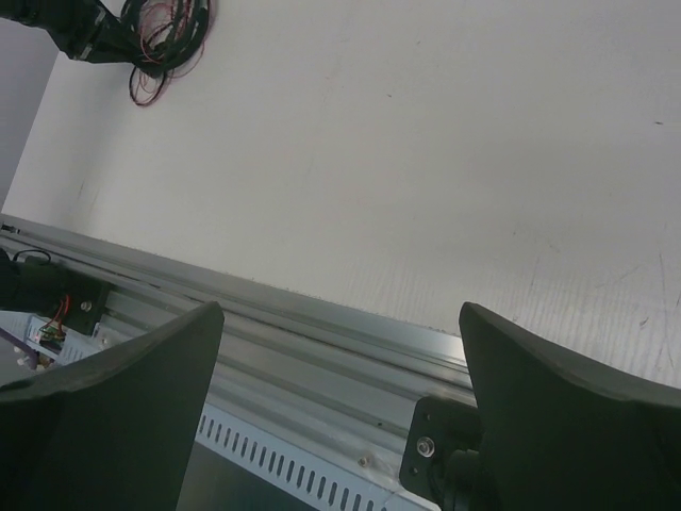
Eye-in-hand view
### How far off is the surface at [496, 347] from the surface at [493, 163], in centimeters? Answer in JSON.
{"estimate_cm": 25.7}

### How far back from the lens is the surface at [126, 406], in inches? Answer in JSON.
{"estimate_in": 3.3}

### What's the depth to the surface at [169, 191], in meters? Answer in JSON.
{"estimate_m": 0.508}

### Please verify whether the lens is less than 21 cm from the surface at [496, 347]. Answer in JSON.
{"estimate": true}

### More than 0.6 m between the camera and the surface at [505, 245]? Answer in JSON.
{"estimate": false}

